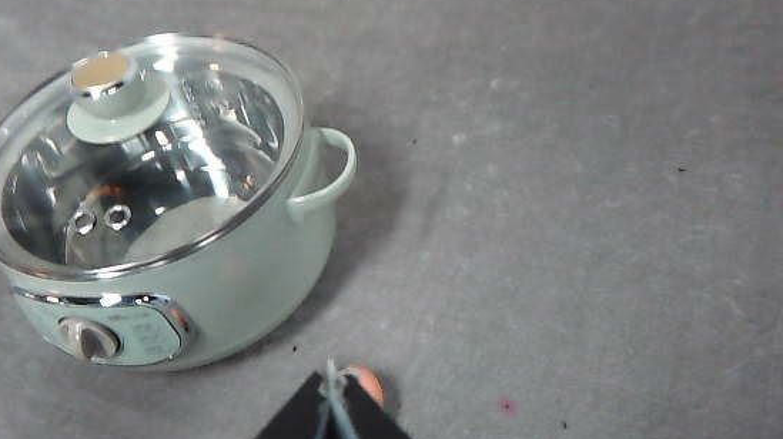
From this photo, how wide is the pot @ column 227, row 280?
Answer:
22.6 centimetres.
